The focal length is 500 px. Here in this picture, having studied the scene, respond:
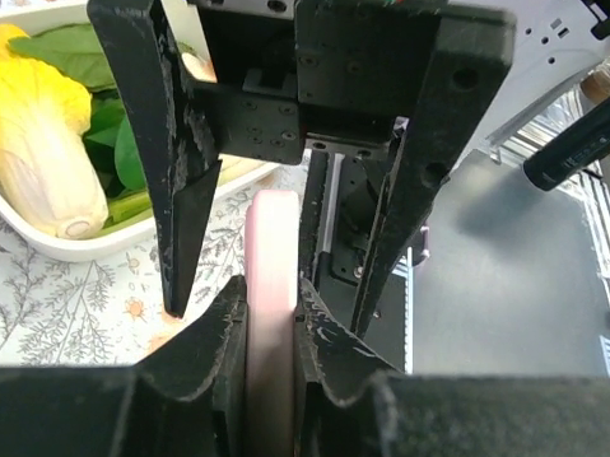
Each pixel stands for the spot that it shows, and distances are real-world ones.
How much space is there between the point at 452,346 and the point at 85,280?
17.07 inches

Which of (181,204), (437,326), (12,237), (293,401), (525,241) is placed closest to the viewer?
(293,401)

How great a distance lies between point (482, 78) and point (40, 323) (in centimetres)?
42.2

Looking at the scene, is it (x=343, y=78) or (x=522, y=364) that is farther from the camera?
(x=522, y=364)

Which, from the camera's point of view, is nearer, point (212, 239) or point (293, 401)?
point (293, 401)

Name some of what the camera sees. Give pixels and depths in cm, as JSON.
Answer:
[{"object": "tray", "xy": [32, 239], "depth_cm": 38.2}]

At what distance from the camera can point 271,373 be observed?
0.112 meters

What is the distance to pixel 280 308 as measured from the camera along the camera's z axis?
116 mm

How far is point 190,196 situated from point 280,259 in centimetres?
8.4

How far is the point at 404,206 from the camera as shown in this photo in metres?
0.166

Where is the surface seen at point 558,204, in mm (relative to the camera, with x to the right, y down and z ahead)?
(447, -43, 901)

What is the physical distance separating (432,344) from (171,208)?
0.499 m

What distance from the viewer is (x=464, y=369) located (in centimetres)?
61.3

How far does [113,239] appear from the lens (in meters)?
0.407

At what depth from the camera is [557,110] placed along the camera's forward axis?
1.092 meters

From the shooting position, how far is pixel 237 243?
560 mm

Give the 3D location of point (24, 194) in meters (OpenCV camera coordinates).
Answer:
(-0.229, -0.028, 0.390)

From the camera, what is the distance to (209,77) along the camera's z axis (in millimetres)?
615
